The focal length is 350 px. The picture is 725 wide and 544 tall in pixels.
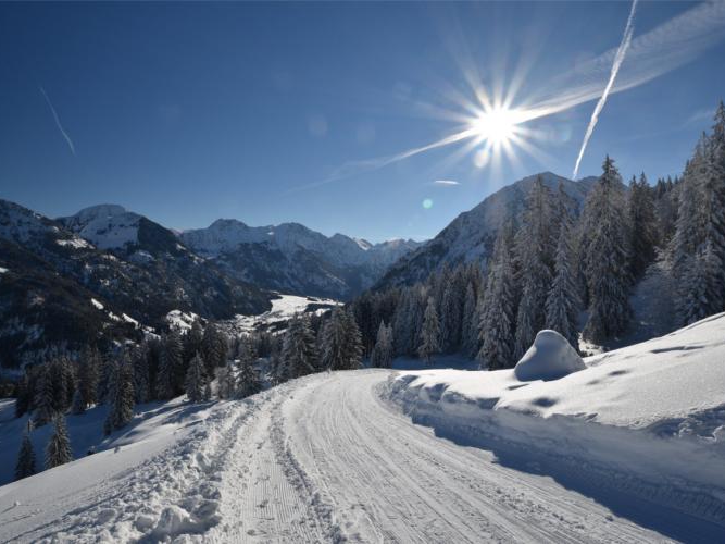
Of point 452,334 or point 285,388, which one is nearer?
point 285,388

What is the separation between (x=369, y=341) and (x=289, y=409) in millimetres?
62393

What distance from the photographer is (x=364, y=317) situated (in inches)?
3129

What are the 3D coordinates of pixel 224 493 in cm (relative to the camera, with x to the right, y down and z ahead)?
(-241, 387, 613)

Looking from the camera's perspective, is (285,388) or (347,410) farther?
(285,388)

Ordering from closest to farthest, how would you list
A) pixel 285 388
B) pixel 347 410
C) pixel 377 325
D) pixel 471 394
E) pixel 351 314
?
pixel 471 394 → pixel 347 410 → pixel 285 388 → pixel 351 314 → pixel 377 325

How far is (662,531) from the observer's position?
4620 millimetres

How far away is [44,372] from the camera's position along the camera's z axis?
212 feet

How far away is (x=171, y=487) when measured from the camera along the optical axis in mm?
6229

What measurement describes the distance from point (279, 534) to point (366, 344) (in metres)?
72.1

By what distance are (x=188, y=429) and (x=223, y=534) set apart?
818cm

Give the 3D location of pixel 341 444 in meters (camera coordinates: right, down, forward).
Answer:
(-0.52, 4.49, 9.09)

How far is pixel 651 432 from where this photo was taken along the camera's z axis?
5.90 m

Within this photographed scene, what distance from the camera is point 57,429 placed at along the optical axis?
3227 centimetres

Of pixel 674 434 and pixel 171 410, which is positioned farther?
pixel 171 410

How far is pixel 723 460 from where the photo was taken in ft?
16.6

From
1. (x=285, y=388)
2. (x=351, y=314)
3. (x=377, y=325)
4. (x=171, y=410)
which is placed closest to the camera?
(x=285, y=388)

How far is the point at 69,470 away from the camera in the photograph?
1009cm

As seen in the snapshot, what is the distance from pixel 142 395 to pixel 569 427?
7115 centimetres

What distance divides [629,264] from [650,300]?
142 inches

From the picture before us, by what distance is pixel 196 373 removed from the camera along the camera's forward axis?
53086mm

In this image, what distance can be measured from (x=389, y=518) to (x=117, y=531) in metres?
3.70

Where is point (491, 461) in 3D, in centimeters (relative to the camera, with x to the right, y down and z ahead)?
(279, 408, 749)
